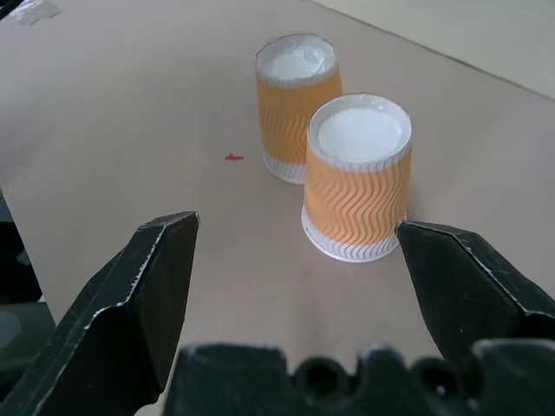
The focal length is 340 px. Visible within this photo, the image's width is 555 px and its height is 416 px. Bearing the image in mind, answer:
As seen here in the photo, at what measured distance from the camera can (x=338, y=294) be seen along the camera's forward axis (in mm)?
216

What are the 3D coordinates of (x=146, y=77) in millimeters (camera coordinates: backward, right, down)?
(-390, -146, -148)

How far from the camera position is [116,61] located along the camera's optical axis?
16.52 inches

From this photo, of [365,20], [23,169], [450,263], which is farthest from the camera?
[365,20]

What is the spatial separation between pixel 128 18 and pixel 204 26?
0.138 meters

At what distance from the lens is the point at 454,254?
0.074 meters

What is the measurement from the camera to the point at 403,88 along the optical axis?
318mm

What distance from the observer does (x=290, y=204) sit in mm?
260

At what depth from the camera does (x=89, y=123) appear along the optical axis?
35.2 centimetres

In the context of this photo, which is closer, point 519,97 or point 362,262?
point 362,262

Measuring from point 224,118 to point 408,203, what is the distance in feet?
0.607

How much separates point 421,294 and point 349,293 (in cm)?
12.9

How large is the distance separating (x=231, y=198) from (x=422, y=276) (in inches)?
7.72

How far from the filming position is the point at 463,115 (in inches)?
11.35

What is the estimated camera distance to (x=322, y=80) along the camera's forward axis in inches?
8.35

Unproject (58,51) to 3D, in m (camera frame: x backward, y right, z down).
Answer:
(-0.463, -0.294, -0.213)

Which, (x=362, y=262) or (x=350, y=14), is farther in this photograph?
(x=350, y=14)

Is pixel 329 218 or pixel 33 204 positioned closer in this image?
pixel 329 218

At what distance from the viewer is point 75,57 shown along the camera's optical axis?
17.48 inches

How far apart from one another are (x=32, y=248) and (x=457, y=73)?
401 mm

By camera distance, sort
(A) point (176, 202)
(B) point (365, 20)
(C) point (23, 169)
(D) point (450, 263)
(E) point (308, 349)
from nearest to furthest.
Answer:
(D) point (450, 263) < (E) point (308, 349) < (A) point (176, 202) < (C) point (23, 169) < (B) point (365, 20)

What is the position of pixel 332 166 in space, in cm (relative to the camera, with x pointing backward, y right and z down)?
(-17.8, 3.1, -2.1)

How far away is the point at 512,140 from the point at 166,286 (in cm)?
29.3
